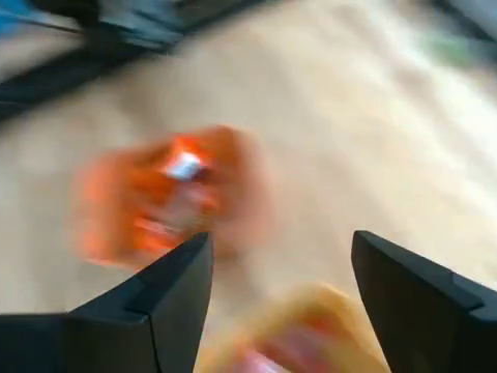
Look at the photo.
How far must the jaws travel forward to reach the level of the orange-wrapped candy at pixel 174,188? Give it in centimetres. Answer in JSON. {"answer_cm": 20.2}
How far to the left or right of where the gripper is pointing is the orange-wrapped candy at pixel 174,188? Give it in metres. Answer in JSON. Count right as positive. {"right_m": -0.087}
